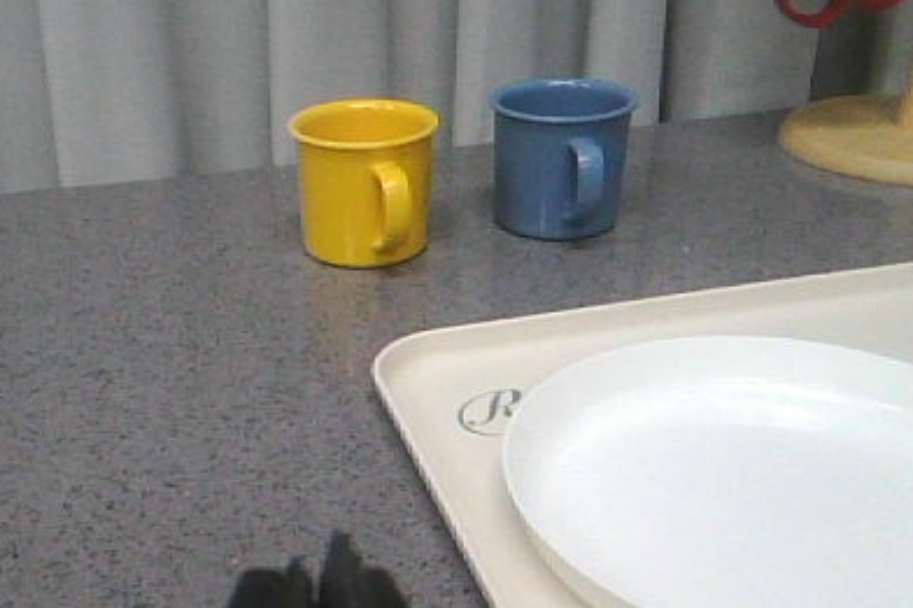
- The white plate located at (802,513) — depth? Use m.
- It's about 0.386 meters away.
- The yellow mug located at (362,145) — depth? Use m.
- It's about 0.551 meters away.
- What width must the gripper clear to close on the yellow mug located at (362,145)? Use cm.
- Roughly 6.7 centimeters.
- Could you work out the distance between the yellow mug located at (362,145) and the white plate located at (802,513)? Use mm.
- Estimated: 270 millimeters.
